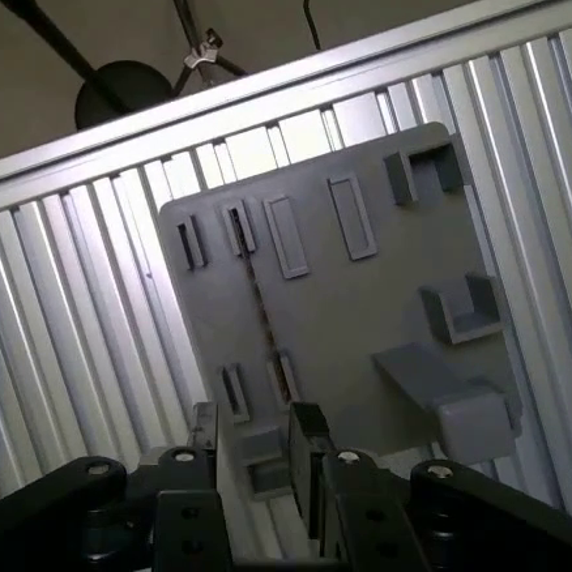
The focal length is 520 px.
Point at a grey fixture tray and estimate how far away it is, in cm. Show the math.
Position in the image: (385, 314)
Endpoints: (202, 362), (495, 281)
Size in the image = √((495 − 202)² + (362 − 281)²) = 304 px
Actual size ≈ 20.1 cm
Distance from the camera = focal length × actual size / size in the image = 520 × 20.1 / 304 = 34.4 cm
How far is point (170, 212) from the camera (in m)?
0.364
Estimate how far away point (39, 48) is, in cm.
114.5
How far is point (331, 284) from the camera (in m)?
0.360
